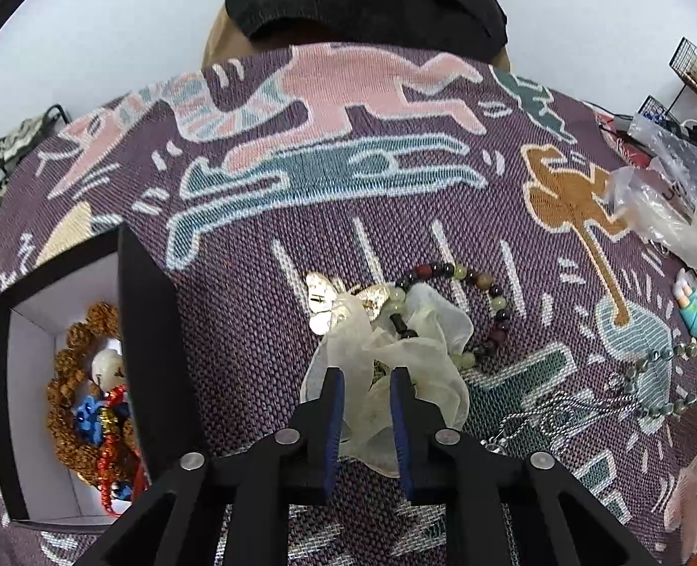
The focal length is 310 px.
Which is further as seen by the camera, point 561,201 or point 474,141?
point 474,141

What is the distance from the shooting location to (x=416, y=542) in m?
0.102

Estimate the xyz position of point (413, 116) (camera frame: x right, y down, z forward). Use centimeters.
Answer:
(5.5, -14.8, 24.6)

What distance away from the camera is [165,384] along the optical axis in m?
0.101

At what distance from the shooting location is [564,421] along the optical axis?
13.1 cm

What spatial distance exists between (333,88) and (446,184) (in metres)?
0.145

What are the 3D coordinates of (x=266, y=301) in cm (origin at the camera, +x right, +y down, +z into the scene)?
(-4.1, 0.9, 15.5)

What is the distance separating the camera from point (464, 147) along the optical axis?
0.752 feet

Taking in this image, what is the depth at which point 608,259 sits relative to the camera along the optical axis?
0.188m

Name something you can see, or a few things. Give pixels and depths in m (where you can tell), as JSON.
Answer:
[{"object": "silver butterfly clip", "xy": [329, 301], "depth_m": 0.152}, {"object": "woven purple cloth", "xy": [311, 227], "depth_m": 0.178}, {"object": "cream sheer hair scrunchie", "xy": [403, 349], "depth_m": 0.129}, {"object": "multicolour bead bracelet", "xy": [482, 284]}, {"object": "thin silver chain", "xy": [556, 415]}, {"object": "black box", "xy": [143, 324], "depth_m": 0.100}]

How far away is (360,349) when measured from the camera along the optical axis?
12.7cm

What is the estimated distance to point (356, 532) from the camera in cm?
10.5

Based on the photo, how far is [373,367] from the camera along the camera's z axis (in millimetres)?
126

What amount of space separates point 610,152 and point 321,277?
42.0 centimetres

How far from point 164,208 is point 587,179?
369 mm

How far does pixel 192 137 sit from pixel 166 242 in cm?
11.1

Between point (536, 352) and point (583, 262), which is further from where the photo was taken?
point (583, 262)

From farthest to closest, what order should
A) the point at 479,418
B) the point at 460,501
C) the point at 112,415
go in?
the point at 479,418 → the point at 112,415 → the point at 460,501
